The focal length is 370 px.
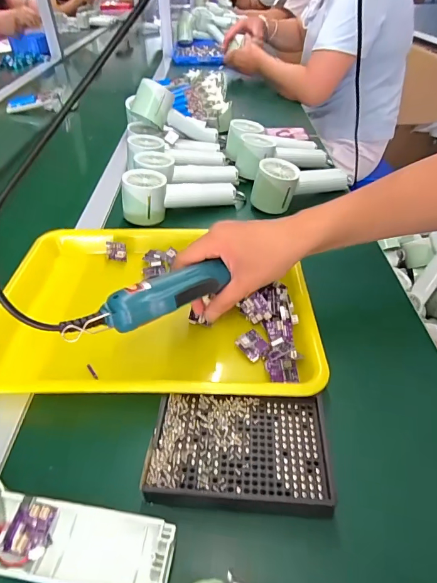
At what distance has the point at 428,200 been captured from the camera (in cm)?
36.5

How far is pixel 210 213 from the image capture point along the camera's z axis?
58.9cm

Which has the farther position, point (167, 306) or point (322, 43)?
point (322, 43)

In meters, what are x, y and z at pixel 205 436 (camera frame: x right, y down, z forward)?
(-0.011, 0.117, 0.299)

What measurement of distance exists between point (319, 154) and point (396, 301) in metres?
0.361

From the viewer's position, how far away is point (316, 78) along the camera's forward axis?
103.4 cm

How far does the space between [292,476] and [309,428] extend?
43 mm

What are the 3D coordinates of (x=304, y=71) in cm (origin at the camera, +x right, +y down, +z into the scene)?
(23.5, -60.4, 101.8)

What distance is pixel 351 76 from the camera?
1003 mm

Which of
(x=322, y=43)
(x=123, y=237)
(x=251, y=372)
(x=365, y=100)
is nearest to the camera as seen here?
(x=251, y=372)

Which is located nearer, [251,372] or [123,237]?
[251,372]

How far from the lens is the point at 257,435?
301 millimetres

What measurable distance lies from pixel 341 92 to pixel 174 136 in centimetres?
62.5

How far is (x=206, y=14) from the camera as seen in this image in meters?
1.471

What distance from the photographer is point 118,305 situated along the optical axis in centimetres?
30.3

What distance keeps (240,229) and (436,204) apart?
7.68 inches

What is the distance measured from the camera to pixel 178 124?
2.277ft

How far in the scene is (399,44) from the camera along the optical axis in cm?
99.4

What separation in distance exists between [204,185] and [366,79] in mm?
735

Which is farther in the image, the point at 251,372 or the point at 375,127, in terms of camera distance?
the point at 375,127

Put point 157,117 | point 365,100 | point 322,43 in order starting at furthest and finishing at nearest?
point 365,100 > point 322,43 > point 157,117

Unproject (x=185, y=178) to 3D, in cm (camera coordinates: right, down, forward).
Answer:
(-5.3, -18.1, 59.6)

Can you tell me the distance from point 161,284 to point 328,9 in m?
0.937
